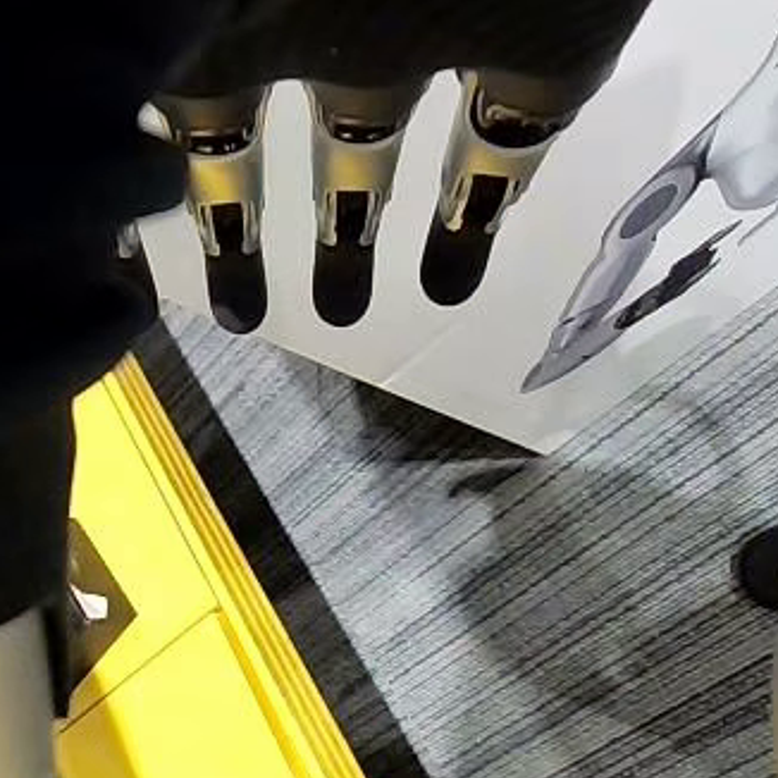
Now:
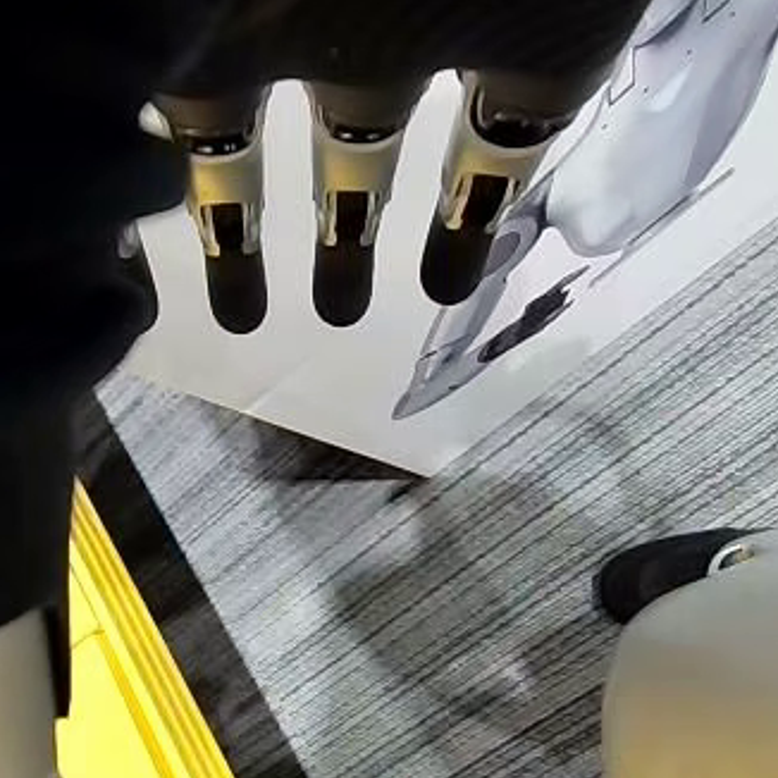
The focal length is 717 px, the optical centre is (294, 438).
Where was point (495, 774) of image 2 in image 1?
[621, 762]
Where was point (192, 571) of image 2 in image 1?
[297, 553]
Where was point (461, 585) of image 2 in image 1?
[583, 567]
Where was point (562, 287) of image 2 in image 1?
[710, 245]
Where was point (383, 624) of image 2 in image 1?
[497, 606]
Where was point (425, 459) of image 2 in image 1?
[547, 435]
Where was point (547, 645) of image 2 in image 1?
[679, 629]
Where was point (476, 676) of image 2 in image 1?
[600, 661]
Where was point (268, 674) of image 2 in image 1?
[377, 656]
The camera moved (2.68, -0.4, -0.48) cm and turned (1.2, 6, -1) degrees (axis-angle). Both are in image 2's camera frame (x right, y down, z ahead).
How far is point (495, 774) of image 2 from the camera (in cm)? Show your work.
In image 1: (621, 762)
Lens distortion: small
With the camera's turn undone = (621, 762) rotated by (-1.2, -6, 1) degrees = (531, 772)
Shift in x = 531 - 495 = 36 px
Pixels from centre = 531 - 294 = 237 px
Depth = (focal length * move right - pixels from centre * move ahead) / shift = (717 * 2.68 - 237 * (-0.48)) / 36 = (1921.56 - (-113.76)) / 36 = 2035.32 / 36 = 56.5 cm
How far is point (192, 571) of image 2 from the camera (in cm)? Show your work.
In image 1: (297, 553)
Lens distortion: small
With the camera's turn undone = (297, 553) rotated by (-1.2, -6, 1) degrees = (219, 568)
Shift in x = 219 - 192 = 27 px
Pixels from centre = 219 - 294 = -75 px
Depth = (focal length * move right - pixels from centre * move ahead) / shift = (717 * 2.68 - (-75) * (-0.48)) / 27 = (1921.56 - 36) / 27 = 1885.56 / 27 = 69.8 cm
